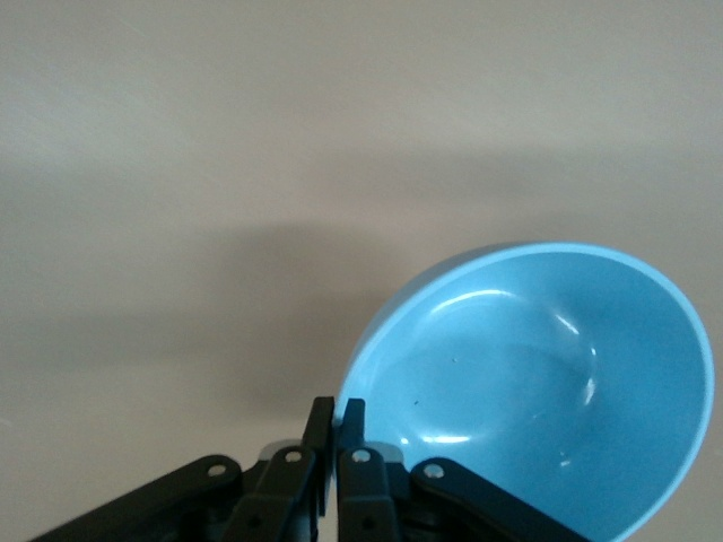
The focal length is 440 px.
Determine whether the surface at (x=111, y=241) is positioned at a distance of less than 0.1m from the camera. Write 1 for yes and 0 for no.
0

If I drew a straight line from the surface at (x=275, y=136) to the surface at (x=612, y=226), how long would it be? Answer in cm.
23.3

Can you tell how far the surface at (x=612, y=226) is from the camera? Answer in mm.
300

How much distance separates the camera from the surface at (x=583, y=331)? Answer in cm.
18.2

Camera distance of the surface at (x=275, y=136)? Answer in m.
0.253

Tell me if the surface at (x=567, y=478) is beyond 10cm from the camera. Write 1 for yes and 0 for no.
1

